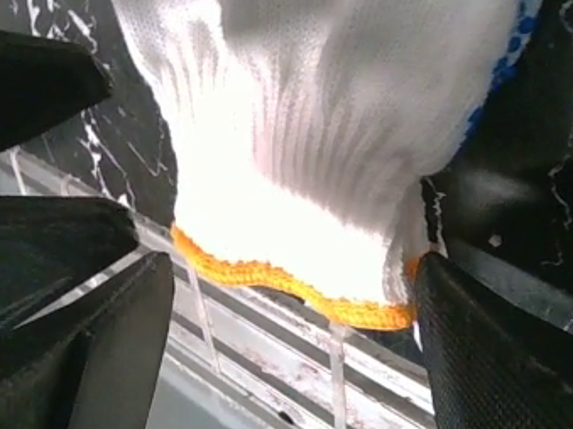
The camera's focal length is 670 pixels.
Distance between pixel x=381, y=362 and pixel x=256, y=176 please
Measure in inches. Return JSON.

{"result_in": 3.1}

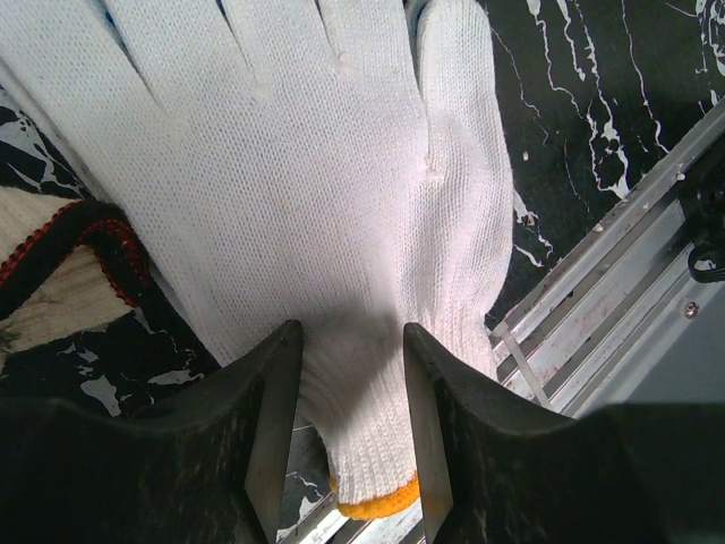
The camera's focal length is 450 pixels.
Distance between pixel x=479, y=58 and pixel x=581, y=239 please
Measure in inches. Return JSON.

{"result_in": 4.1}

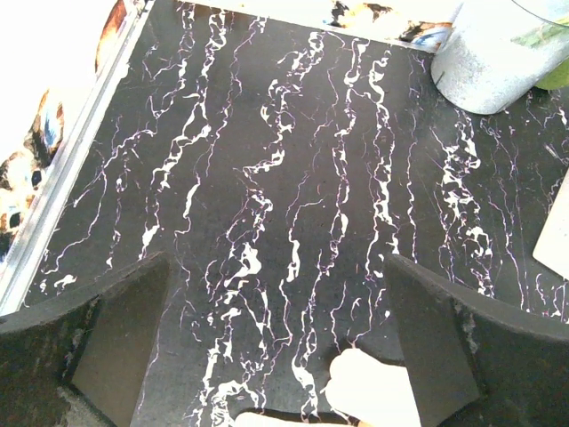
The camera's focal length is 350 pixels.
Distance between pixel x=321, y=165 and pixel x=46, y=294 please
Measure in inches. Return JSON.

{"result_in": 14.4}

